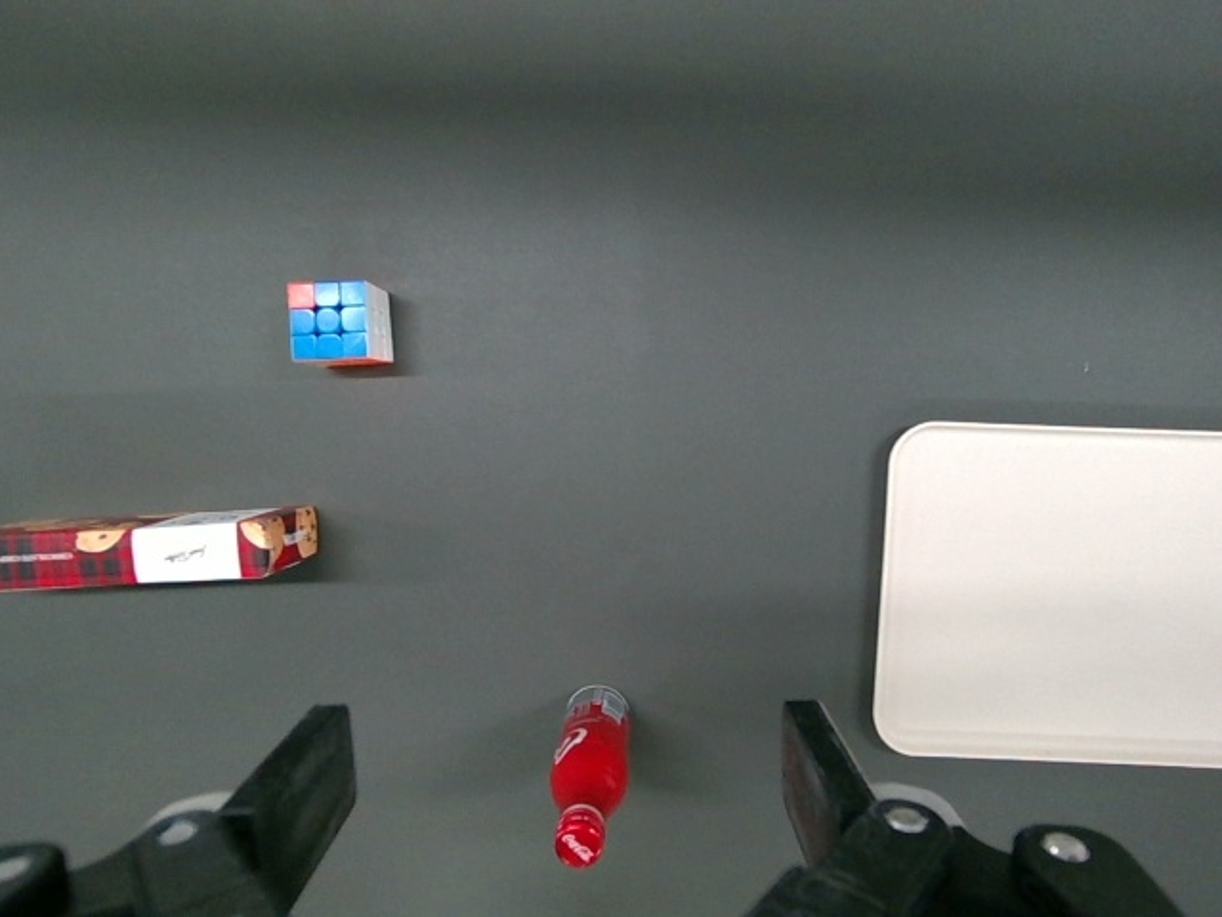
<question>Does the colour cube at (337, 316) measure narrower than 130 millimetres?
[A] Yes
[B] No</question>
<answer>A</answer>
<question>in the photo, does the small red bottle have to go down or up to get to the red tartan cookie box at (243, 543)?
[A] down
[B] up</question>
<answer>B</answer>
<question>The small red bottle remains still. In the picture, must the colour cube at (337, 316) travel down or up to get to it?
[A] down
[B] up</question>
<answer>A</answer>
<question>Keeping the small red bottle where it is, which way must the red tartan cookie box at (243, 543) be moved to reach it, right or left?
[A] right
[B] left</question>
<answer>A</answer>
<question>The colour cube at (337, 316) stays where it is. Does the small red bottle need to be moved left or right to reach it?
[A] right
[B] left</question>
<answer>B</answer>
